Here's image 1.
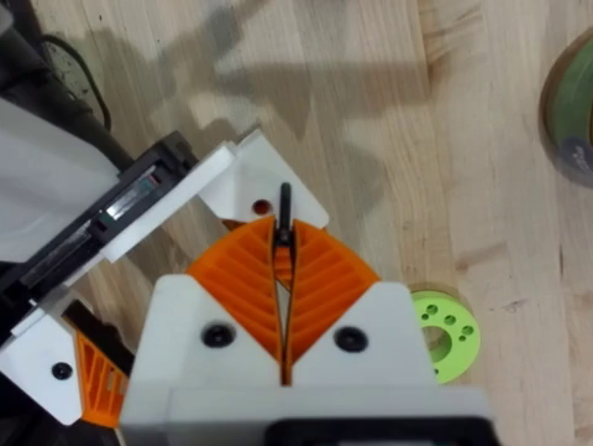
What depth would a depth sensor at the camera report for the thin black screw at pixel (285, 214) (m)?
0.198
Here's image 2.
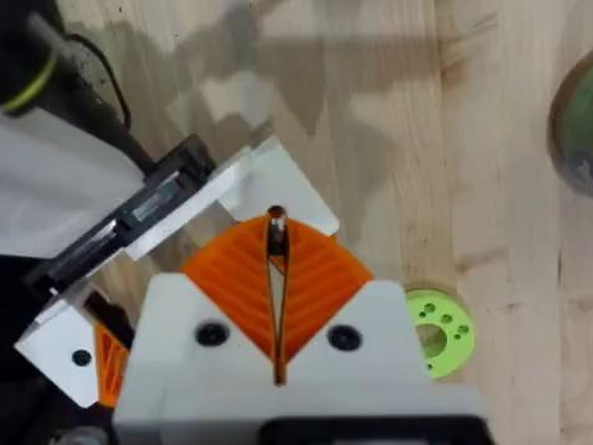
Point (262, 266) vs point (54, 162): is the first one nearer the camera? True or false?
False
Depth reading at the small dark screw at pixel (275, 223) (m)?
0.186
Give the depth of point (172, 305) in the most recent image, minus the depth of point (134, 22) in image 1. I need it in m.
-0.196
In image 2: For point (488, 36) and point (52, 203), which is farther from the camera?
point (488, 36)
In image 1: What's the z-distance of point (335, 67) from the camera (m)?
0.357
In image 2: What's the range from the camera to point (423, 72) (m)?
0.365
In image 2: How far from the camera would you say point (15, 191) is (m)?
0.143
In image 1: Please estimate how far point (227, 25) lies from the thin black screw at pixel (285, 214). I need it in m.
0.214
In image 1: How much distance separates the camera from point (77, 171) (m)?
0.164
